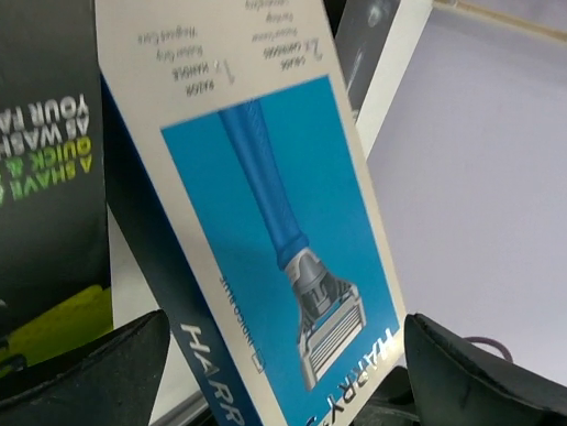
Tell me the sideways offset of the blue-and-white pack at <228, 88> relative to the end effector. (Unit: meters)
Left 0.021 m
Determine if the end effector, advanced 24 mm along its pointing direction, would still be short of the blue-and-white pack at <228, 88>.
Yes
